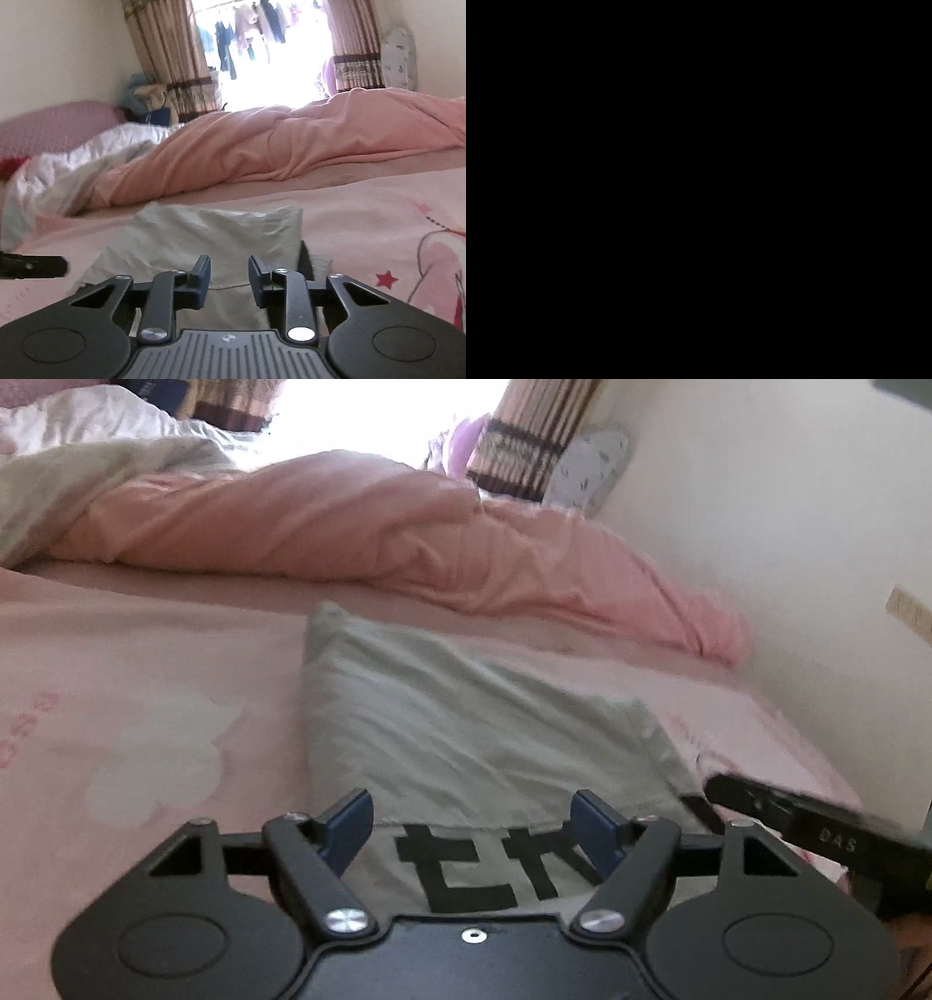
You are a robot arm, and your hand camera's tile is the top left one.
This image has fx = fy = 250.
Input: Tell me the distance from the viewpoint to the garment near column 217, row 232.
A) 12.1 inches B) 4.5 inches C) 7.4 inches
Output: A
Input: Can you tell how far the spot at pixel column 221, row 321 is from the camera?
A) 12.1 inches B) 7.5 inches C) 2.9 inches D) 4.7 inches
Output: B
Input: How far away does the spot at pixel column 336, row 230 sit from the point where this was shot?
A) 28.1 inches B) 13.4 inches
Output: B
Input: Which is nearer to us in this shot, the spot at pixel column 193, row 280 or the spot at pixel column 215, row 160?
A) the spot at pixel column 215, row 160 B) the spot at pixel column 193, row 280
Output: B
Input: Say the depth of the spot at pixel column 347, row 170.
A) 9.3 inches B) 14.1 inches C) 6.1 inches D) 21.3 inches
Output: D
